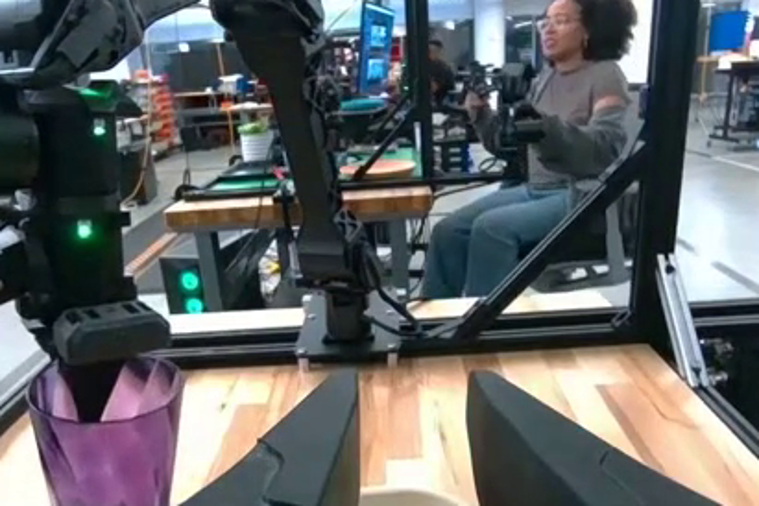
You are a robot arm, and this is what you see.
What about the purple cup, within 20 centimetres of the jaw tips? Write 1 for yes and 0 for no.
0

